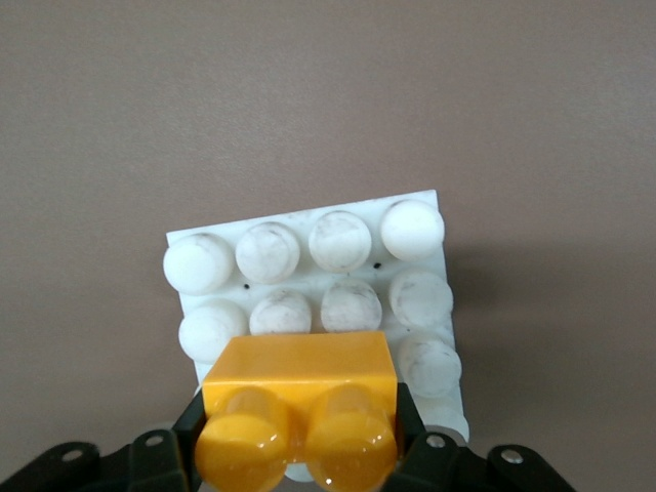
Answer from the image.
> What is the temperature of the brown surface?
I can't tell its temperature from the photo.
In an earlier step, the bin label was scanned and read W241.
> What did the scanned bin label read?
W241
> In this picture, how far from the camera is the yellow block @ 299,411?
12.2 centimeters
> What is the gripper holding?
A yellow toy block
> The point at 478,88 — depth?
18.1 centimeters
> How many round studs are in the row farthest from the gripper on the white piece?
Four studs
